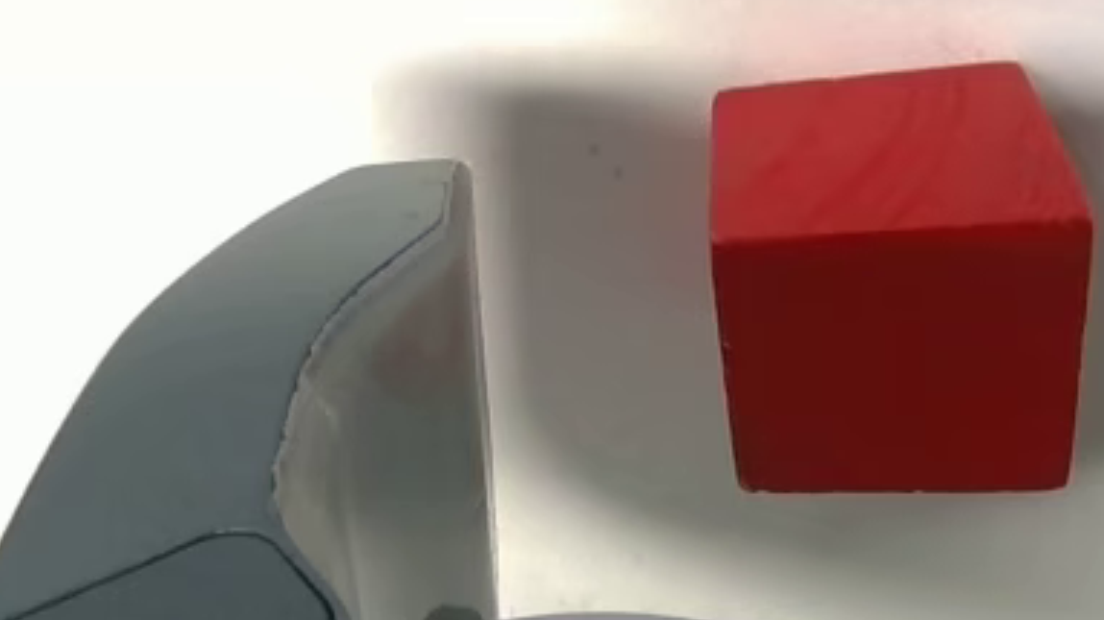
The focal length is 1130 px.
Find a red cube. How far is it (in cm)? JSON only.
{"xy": [903, 217], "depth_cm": 12.2}
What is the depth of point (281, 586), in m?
0.071
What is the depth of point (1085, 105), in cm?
15.0
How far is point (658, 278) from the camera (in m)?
0.180
